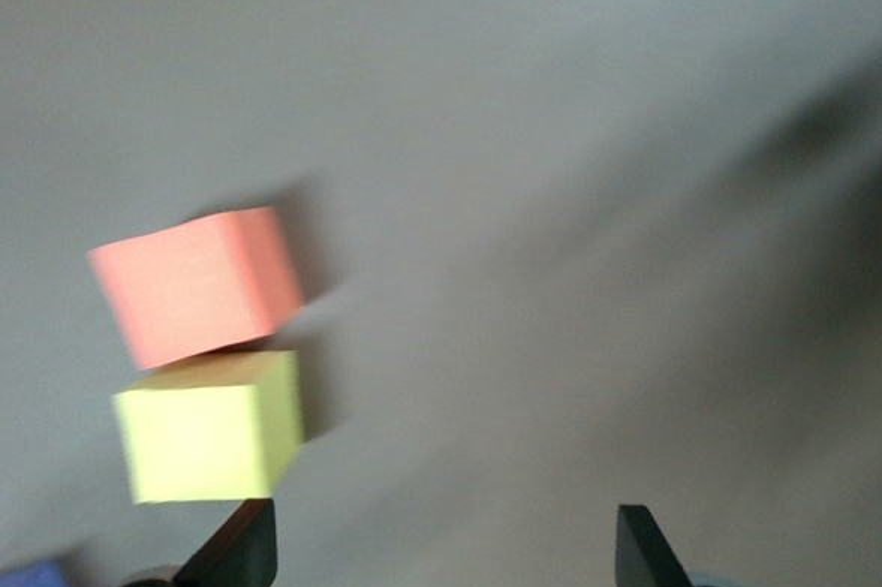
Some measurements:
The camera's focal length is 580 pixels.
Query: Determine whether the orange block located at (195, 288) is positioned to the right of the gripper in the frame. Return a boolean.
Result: false
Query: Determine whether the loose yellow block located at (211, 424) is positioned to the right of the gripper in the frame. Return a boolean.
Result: false
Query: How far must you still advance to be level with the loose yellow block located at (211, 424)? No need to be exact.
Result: about 0.11 metres
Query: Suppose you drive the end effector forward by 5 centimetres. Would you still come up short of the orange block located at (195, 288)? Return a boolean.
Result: true
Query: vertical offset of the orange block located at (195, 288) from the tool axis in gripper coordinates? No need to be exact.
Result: 0.07 metres up
